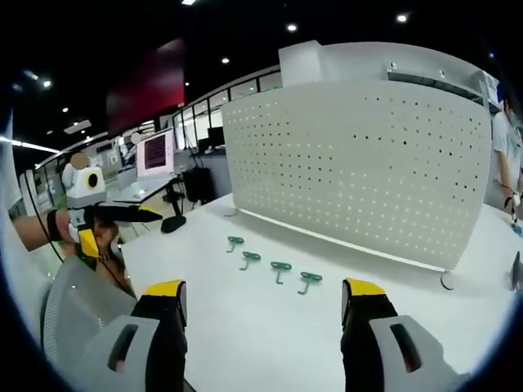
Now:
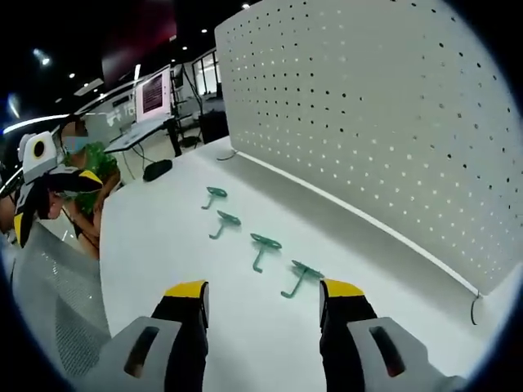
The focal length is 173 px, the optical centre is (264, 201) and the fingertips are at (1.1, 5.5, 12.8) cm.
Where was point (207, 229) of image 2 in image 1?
[236, 265]
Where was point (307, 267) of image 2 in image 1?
[311, 275]
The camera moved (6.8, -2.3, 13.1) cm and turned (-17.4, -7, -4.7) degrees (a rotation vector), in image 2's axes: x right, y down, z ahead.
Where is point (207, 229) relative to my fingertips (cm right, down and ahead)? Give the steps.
Same point in image 1: (236, 265)
Lens distortion: small
Corrected for the turn = (236, 265) rotated by (17.4, 7, 4.7) degrees = (256, 208)
Disparity in x = 256 - 207 = 49 px
Pixels from centre = 256 - 264 = -8 px
Depth = (focal length * move right - pixels from centre * move ahead) / disparity = (173 * 6.8 - (-8) * 13.1) / 49 = (1176.4 - (-104.8)) / 49 = 1281.2 / 49 = 26.1 cm
Right of the camera ~ -9.0 cm
Down from the camera ~ 4.4 cm
Offset = (right, down, depth) - fingertips = (-9.0, 4.4, 26.1) - (1.1, 5.5, 12.8) = (-10.1, -1.1, 13.3) cm
Is that point where the fingertips would close? no
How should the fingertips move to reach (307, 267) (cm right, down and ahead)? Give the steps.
Same point in image 1: (311, 275)
Lens distortion: too large to triangulate
Estimated depth ~ 18.2 cm
Right of the camera ~ 4.9 cm
Down from the camera ~ 7.5 cm
Offset = (right, down, depth) - fingertips = (4.9, 7.5, 18.2) - (1.1, 5.5, 12.8) = (3.8, 2.0, 5.4) cm
Is that point where the fingertips would close? no
